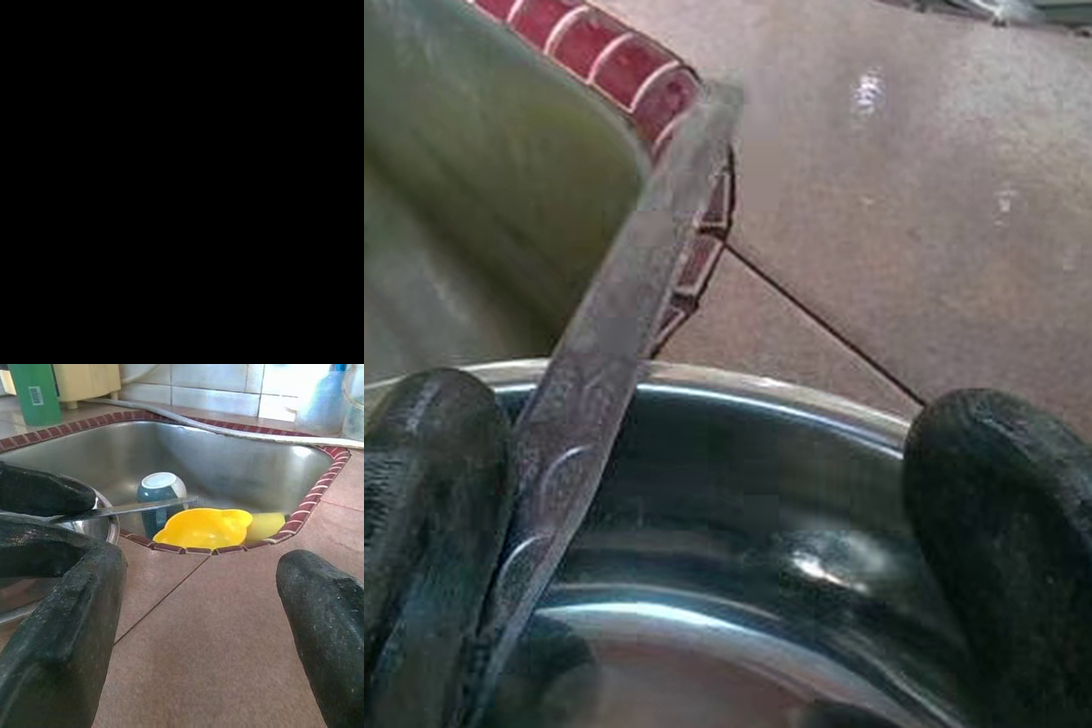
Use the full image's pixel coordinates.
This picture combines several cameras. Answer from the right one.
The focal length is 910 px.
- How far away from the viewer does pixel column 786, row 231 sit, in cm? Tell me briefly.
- The z-distance from the camera to pixel column 786, row 231 is 18.2 centimetres.
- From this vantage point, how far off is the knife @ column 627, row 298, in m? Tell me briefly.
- Relative to the camera, the knife @ column 627, row 298 sits at a depth of 0.121 metres.
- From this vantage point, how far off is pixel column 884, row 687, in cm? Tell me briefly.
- Pixel column 884, row 687 is at a depth of 11.7 centimetres.
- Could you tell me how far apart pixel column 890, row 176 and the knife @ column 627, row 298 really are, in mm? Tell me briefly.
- Straight-line distance, pixel column 890, row 176 to the knife @ column 627, row 298: 95 millimetres.
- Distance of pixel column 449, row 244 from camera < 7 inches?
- No
